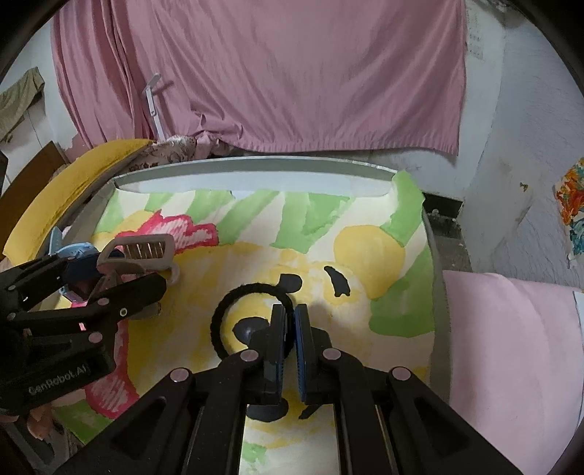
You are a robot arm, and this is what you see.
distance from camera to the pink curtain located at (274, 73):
0.741m
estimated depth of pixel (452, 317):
0.120m
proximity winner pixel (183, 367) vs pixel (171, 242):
pixel (183, 367)
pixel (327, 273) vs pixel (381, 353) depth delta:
0.038m
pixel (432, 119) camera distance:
0.706m
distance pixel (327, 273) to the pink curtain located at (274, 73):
0.997m
